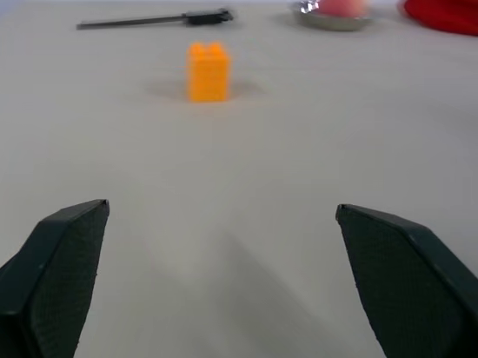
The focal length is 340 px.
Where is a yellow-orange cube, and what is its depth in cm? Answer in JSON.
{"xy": [209, 69], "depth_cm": 28.4}
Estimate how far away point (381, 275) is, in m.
0.080
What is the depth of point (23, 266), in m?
0.063
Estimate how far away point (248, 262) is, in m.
0.149
